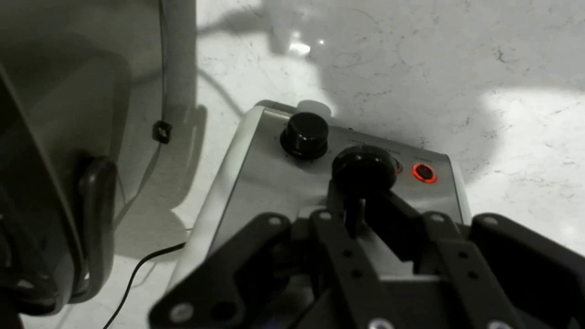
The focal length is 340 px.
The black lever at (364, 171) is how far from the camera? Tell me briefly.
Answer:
About 16.6 cm.
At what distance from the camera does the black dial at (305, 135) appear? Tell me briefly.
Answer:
Roughly 19.2 cm.
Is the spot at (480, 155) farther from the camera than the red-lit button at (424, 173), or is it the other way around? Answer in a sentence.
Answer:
The spot at (480, 155), it's more distant.
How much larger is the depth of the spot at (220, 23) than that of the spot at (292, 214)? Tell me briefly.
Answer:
Estimated 4.1 cm.
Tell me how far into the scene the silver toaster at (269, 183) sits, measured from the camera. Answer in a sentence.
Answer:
The silver toaster at (269, 183) sits about 18.5 cm away.
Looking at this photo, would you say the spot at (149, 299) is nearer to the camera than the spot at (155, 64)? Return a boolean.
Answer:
false
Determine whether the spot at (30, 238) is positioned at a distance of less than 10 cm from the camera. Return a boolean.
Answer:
false
